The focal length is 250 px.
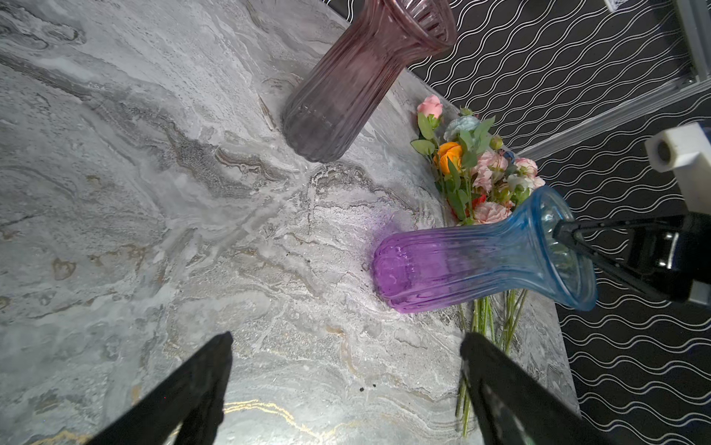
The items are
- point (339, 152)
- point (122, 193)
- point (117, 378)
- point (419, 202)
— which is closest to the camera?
point (117, 378)

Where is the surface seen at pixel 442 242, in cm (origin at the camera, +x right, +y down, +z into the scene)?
(10.3, 3.4, 27.9)

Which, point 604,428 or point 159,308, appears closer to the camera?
point 159,308

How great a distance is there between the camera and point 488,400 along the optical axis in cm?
8.6

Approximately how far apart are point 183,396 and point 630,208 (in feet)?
3.151

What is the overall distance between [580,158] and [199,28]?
101.5cm

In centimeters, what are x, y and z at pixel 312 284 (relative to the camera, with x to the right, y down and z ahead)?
(-4.7, 8.5, 30.7)

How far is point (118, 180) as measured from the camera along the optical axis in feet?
0.767

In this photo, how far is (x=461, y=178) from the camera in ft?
1.672

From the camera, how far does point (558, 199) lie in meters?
0.226

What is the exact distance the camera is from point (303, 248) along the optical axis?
313mm

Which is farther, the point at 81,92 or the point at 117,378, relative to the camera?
the point at 81,92

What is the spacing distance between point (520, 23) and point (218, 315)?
29.22 inches

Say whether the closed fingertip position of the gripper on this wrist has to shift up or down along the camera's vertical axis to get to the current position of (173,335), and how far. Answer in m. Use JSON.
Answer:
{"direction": "down", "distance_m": 0.054}

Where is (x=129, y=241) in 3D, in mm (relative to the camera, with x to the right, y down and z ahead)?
(-200, 26, 225)

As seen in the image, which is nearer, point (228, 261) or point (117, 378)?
point (117, 378)

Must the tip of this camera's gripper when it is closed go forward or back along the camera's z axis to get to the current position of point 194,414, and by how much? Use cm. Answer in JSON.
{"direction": "back", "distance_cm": 1.8}

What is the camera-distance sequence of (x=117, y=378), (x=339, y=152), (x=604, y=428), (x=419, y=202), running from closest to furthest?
(x=117, y=378), (x=339, y=152), (x=419, y=202), (x=604, y=428)

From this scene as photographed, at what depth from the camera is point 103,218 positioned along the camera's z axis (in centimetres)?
22.0

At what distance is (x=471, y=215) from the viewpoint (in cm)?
48.2

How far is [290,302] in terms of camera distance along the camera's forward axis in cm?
28.5

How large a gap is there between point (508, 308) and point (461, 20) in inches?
22.91

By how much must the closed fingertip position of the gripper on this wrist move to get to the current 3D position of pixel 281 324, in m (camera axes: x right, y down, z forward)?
(-0.076, 0.066, 0.178)

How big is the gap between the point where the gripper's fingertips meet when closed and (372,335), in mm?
258

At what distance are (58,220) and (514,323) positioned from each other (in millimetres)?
679

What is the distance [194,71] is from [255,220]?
18.8cm

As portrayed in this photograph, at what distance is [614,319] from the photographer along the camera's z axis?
60.7 cm
